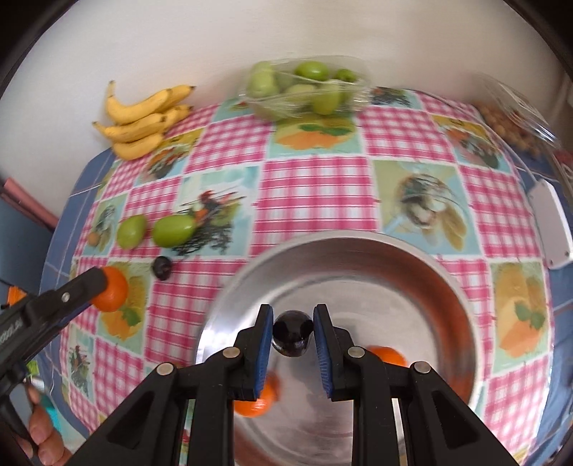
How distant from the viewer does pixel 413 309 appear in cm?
16.3

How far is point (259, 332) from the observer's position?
9.5 cm

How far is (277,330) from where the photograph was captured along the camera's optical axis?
0.122 m

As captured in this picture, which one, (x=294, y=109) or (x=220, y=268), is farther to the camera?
(x=294, y=109)

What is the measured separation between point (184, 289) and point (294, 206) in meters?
0.144

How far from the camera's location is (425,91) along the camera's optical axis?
0.859 ft

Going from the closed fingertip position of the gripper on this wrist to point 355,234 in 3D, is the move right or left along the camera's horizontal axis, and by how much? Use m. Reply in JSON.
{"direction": "right", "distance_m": 0.049}

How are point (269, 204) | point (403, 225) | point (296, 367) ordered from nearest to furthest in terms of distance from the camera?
point (296, 367) < point (403, 225) < point (269, 204)

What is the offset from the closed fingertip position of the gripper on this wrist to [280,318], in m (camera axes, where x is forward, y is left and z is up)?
(-0.004, 0.007, -0.002)

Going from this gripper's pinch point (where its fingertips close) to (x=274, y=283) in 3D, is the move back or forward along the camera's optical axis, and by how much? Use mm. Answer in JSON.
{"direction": "forward", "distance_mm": 54}

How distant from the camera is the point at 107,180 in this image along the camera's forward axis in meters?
0.345

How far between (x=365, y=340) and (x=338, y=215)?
11.8 centimetres

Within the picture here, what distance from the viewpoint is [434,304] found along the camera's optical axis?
15.1 centimetres

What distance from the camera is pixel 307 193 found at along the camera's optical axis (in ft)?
0.735

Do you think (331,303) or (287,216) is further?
(287,216)

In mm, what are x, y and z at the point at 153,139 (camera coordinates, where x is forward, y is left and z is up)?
(311, 255, 210)

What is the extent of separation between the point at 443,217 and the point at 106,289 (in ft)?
1.002

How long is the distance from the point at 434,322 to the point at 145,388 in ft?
0.650

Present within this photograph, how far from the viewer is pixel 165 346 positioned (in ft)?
0.633

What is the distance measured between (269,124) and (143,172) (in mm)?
235

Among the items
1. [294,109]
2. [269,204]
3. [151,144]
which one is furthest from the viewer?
[151,144]

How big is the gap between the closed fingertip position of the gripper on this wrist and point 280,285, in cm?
5.8

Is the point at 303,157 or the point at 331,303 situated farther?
the point at 303,157

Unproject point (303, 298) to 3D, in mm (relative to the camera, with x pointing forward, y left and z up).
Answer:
(185, -11, -39)

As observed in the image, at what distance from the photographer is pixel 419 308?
0.160 m

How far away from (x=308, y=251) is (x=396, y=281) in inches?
3.11

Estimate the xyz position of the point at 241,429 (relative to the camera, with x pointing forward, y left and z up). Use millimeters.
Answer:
(142, 43, -153)
